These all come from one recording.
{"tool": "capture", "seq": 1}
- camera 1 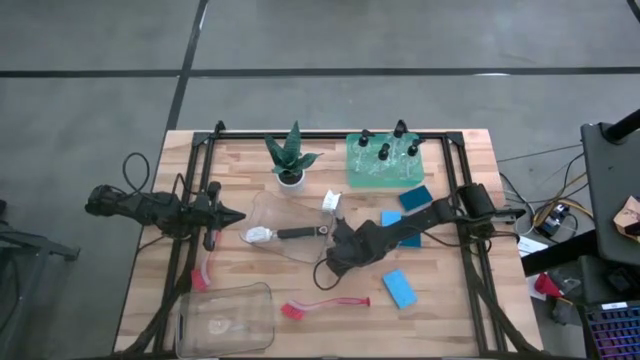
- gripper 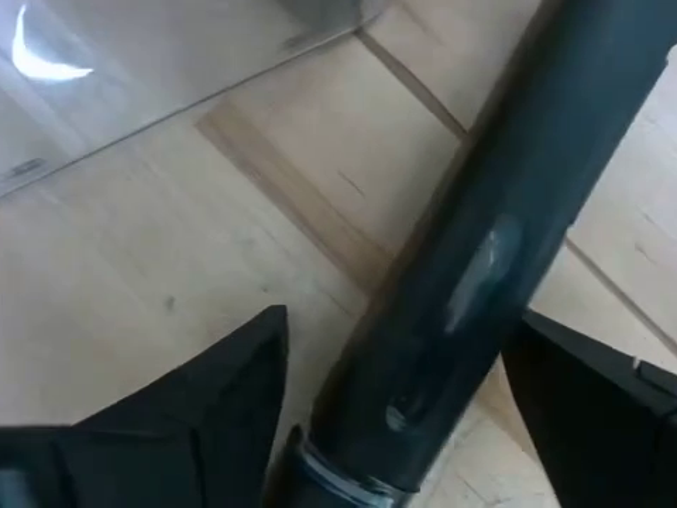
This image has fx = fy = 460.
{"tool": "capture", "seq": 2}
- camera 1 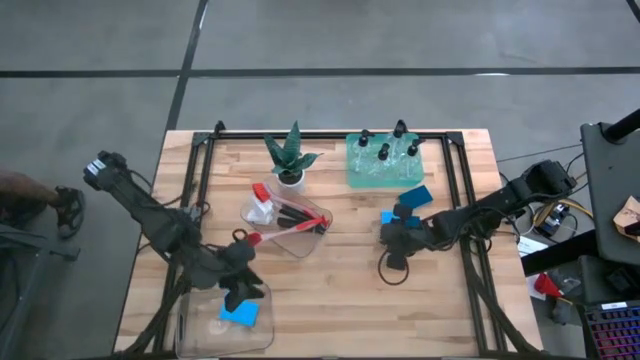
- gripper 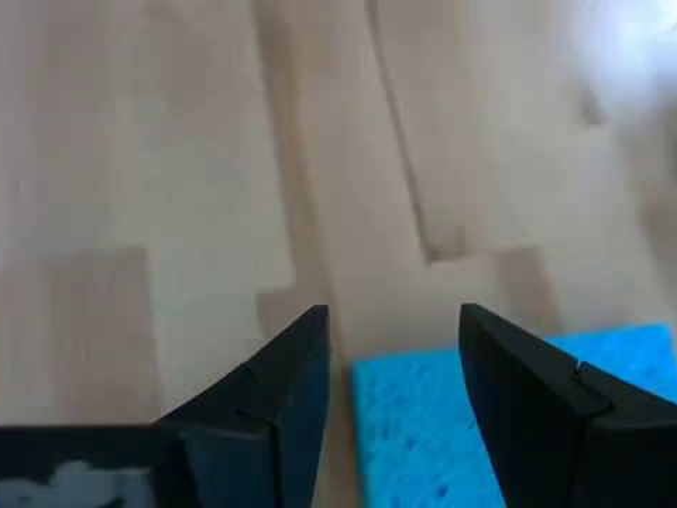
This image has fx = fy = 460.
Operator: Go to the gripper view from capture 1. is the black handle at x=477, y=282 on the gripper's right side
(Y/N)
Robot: Y
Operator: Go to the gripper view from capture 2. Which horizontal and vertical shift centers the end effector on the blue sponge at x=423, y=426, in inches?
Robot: Roughly 0.3 inches right and 1.7 inches down.
